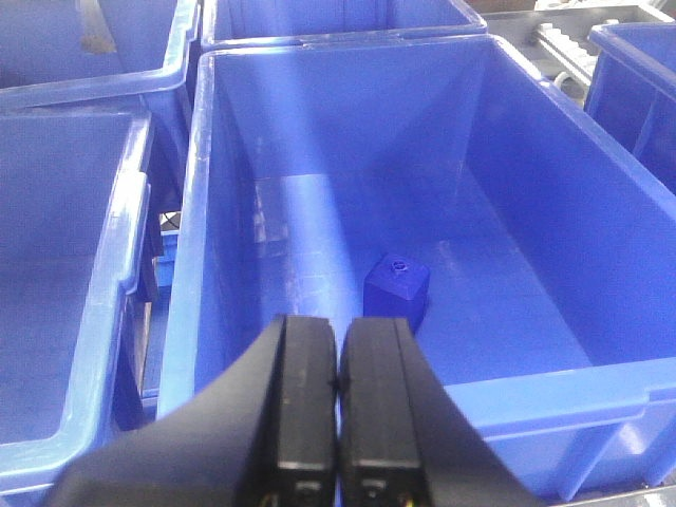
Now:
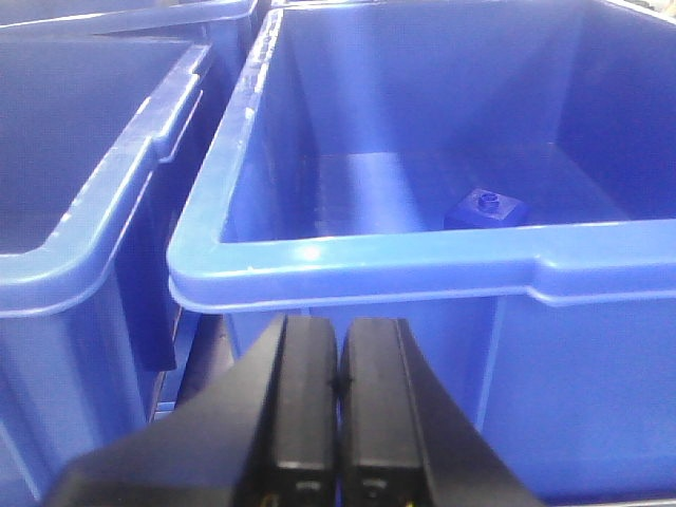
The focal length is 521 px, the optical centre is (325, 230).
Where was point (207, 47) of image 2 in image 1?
[147, 121]
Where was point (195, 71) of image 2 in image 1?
[142, 168]
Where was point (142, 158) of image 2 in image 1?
[114, 307]
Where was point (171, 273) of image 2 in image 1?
hidden
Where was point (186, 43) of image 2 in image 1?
[126, 116]
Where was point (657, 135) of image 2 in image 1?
[537, 186]
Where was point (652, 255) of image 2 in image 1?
[483, 414]
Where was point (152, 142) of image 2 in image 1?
[119, 282]
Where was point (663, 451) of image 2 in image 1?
hidden
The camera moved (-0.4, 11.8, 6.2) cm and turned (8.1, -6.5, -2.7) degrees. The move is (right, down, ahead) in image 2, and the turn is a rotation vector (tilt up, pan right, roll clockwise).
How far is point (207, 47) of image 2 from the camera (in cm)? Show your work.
Same point in image 1: (147, 121)
Lens distortion: small
With the camera's turn undone = (147, 121) rotated by (-8.1, 6.5, 2.7) degrees = (217, 192)
Disparity in y = 192 - 47 = 145 px
Pixels from centre = 192 - 230 = -38 px
Depth = (focal length × move down - pixels from centre × move ahead) / disparity = (521 × 11.8 - (-38) × 6.2) / 145 = (6147.8 - (-235.6)) / 145 = 6383.4 / 145 = 44.0 cm
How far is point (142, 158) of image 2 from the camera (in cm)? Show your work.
Same point in image 1: (114, 307)
Lens distortion: small
With the camera's turn undone = (114, 307) rotated by (-8.1, 6.5, 2.7) degrees = (170, 371)
Disparity in y = 371 - 158 = 213 px
Pixels from centre = 371 - 230 = 141 px
Depth = (focal length × move down - pixels from centre × move ahead) / disparity = (521 × 11.8 - 141 × 6.2) / 213 = (6147.8 - 874.2) / 213 = 5273.6 / 213 = 24.8 cm
